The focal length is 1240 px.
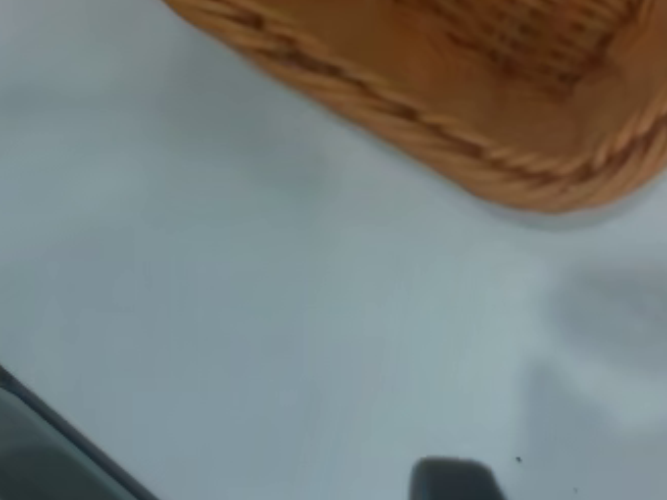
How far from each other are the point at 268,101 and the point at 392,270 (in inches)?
2.74

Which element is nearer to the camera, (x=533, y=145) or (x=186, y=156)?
(x=533, y=145)

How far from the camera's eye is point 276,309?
405 mm

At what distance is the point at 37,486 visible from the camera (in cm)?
86.1

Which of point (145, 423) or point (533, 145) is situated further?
point (145, 423)

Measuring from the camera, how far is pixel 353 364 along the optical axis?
0.400 meters

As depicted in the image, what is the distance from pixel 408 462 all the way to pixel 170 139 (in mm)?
132

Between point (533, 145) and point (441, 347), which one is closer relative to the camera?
point (533, 145)

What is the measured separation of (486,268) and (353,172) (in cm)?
5.2

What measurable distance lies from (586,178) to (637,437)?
0.391 ft

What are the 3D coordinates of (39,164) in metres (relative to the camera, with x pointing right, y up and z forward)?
(-0.101, 0.030, 0.421)

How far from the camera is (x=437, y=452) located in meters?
0.395

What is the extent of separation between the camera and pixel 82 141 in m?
0.419

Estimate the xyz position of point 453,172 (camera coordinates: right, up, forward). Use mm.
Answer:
(29, 19, 306)

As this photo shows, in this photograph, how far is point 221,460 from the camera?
16.00 inches

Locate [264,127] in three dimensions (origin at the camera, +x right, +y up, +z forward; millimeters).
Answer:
(-23, 41, 409)

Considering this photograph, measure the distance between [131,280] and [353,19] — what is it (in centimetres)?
11.9

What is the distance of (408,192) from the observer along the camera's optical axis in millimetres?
400

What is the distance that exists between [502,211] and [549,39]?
0.177 ft

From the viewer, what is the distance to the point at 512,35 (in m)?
0.384

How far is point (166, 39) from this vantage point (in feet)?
1.364
